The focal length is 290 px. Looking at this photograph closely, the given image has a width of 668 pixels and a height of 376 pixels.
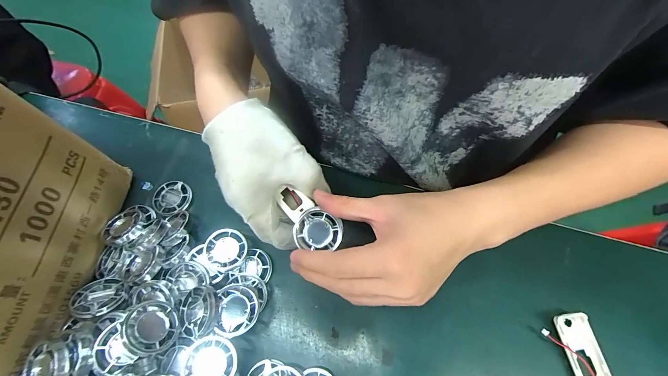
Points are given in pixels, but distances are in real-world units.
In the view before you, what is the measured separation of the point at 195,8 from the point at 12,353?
0.329m

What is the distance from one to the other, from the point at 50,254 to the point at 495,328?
1.219 feet

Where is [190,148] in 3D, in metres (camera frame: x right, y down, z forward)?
(-0.171, -0.047, 0.346)

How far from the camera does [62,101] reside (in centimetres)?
37.9

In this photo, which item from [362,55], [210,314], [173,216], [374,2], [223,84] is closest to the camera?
[374,2]

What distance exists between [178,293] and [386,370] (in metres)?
0.187

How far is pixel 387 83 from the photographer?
21.2cm

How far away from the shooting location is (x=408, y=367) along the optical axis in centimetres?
24.0

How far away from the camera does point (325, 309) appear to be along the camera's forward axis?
0.263 metres

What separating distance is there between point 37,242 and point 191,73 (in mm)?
944

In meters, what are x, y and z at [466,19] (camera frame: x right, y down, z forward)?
(0.075, -0.096, 0.165)

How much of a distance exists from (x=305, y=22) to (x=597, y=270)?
0.332 metres

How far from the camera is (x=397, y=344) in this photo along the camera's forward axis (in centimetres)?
24.7

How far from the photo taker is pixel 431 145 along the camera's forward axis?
10.54 inches

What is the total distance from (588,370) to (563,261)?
0.088m

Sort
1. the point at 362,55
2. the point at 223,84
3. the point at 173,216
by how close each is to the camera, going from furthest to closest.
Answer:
the point at 173,216
the point at 223,84
the point at 362,55

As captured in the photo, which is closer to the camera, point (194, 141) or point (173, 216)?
point (173, 216)

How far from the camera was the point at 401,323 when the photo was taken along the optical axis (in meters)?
0.254

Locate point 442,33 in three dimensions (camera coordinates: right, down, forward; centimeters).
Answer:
(6.6, -9.3, 17.6)

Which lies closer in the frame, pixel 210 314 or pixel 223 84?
pixel 210 314

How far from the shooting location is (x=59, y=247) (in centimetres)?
23.9

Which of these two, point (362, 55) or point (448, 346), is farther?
point (448, 346)

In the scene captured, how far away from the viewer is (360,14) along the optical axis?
17.4 centimetres
